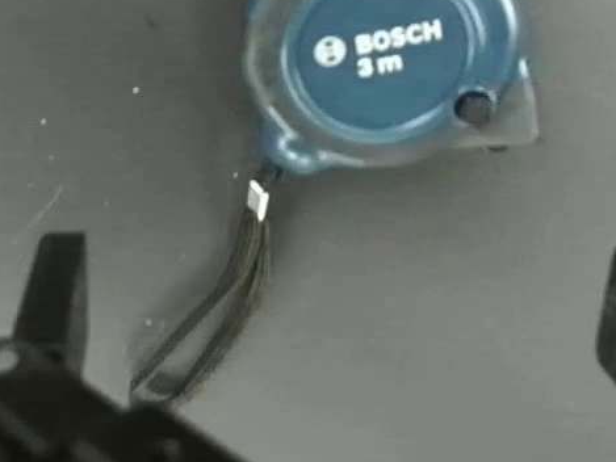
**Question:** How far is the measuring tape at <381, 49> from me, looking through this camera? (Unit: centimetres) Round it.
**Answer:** 21 centimetres or so.

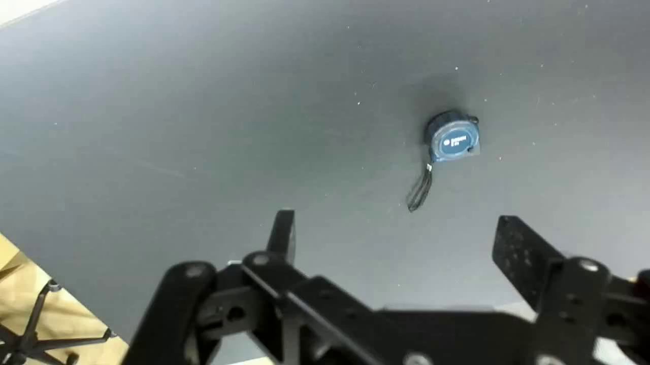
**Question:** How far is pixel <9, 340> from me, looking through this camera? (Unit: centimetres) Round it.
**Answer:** 195 centimetres or so.

